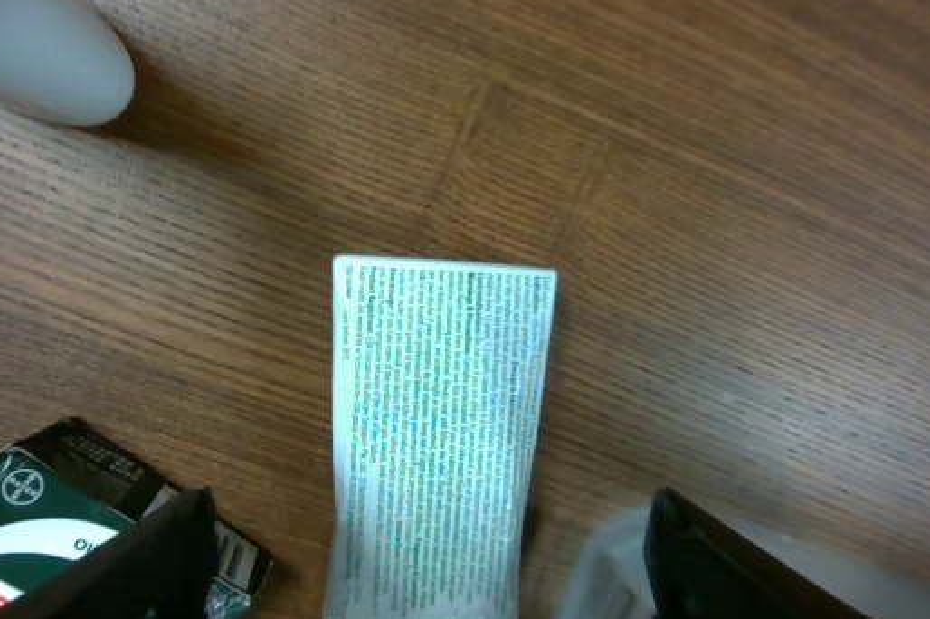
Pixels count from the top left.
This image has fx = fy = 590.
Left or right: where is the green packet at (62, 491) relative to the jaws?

Left for the green packet at (62, 491).

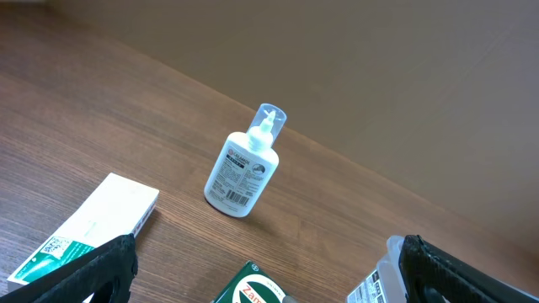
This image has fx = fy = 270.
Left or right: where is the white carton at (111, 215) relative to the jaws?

Left for the white carton at (111, 215).

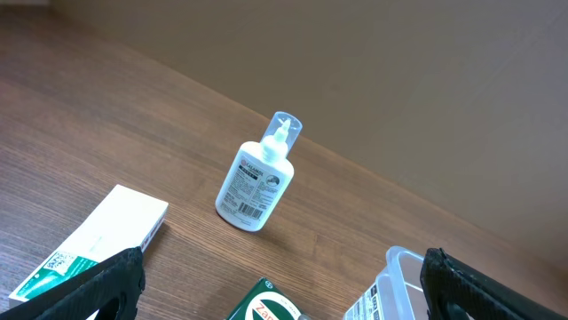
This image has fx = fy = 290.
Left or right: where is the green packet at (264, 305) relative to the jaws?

Left for the green packet at (264, 305).

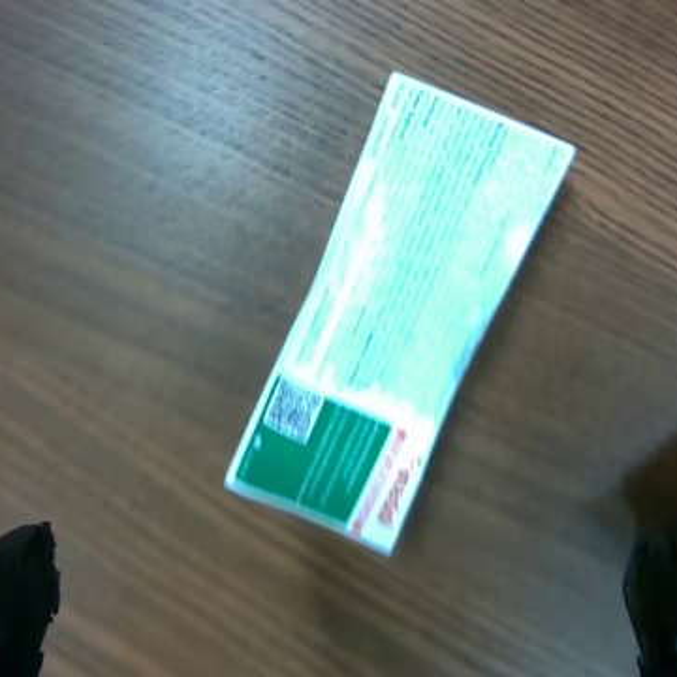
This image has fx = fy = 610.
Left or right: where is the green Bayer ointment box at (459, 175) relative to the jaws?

Right for the green Bayer ointment box at (459, 175).

